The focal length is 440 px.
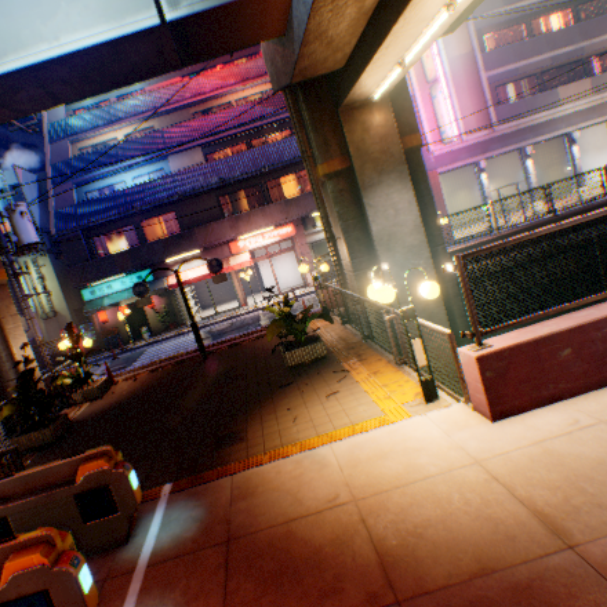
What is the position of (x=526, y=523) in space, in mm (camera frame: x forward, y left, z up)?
(4242, -1987, -1992)

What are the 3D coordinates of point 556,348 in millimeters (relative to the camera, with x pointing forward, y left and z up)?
(6076, -3228, -578)

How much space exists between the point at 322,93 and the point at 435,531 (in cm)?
1222

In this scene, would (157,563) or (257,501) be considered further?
(257,501)

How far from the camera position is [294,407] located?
8439mm

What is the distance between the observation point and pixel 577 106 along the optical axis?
27.9 metres

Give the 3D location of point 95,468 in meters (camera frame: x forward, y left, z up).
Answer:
(5.35, 2.63, -2.08)

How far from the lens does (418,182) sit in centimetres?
1397

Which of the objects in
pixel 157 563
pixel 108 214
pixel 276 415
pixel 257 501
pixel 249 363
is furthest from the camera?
pixel 108 214

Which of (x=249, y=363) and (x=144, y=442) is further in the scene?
(x=249, y=363)

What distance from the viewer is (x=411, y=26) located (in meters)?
8.58

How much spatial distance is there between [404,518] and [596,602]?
5.53 feet

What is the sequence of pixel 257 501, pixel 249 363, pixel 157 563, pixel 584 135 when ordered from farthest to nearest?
pixel 584 135
pixel 249 363
pixel 257 501
pixel 157 563

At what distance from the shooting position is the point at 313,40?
361 inches

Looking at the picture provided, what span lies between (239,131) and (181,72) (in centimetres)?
851

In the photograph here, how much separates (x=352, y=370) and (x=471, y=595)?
6001 mm

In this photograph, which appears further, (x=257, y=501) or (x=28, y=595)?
(x=257, y=501)

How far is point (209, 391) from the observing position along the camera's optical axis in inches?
436

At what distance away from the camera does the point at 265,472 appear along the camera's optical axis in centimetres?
634

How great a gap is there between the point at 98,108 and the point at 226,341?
2078 cm

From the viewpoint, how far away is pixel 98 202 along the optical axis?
24.8 m

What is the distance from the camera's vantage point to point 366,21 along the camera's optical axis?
9.14 meters

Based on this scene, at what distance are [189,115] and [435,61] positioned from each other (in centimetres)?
1544
